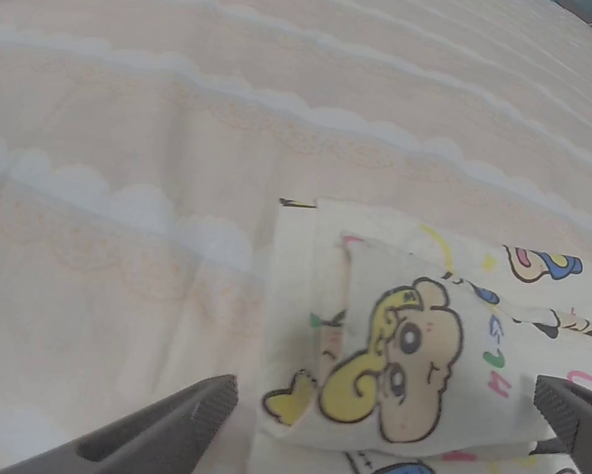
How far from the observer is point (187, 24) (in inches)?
6.67

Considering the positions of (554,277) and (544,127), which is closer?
(554,277)

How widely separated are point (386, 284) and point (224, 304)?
49 mm

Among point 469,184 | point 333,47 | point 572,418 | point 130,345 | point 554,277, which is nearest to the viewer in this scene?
point 572,418

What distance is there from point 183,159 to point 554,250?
0.592 ft

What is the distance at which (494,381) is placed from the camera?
78 mm

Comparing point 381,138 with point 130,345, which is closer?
point 130,345

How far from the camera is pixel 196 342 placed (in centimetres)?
9.2

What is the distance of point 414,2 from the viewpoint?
25.6 centimetres

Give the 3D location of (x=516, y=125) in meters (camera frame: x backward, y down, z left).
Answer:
(-0.176, -0.079, -0.149)

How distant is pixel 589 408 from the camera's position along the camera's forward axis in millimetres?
48

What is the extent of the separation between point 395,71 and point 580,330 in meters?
0.178

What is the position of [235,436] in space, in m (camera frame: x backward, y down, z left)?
(-0.080, 0.054, 0.019)

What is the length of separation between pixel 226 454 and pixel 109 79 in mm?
161

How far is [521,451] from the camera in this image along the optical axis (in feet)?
0.223

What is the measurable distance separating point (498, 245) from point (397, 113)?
88 mm

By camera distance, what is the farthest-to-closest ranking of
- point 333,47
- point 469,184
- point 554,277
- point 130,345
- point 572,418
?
point 333,47 → point 469,184 → point 554,277 → point 130,345 → point 572,418

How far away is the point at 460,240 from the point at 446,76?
0.144 m

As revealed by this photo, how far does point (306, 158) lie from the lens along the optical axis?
13.1 centimetres

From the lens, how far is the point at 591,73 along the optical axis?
1.089 feet

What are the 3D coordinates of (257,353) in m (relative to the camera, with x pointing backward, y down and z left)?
(-0.092, 0.034, 0.012)

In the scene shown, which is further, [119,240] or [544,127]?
[544,127]

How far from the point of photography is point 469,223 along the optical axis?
127 mm
